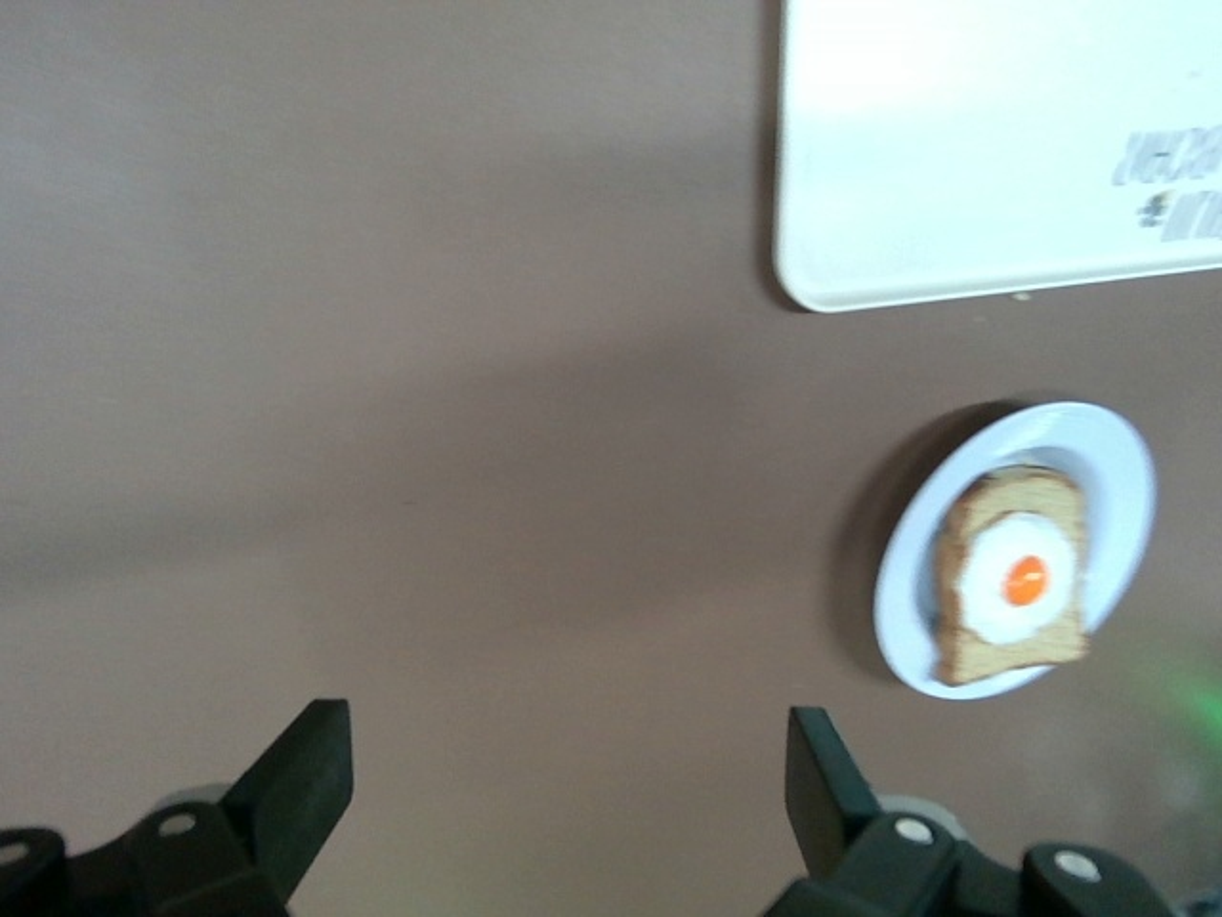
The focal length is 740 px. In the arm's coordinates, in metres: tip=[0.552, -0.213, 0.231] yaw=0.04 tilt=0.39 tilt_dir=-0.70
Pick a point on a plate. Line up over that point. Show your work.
Plate: at (1079, 440)
Going straight down, the gripper lands at: (459, 440)
Error right in the image ≈ 0.384 m
Error up in the image ≈ -0.035 m
Image right, in the arm's axes = (cos(yaw), sin(yaw)) = (cos(0.04), sin(0.04)) = (0.999, 0.040)
Image up, in the arm's axes = (-sin(yaw), cos(yaw)) = (-0.040, 0.999)
Move = error right × image right + error up × image up = 0.384 × (0.999, 0.040) + (-0.035) × (-0.040, 0.999) = (0.385, -0.020) m
Goal = tip + move = (0.552, -0.213) + (0.385, -0.020) = (0.937, -0.233) m
Distance to move = √(0.385² + (-0.020)²) = 0.386 m
Lined up before the move (within 0.02 m)? 0.386 ≥ 0.02, so no
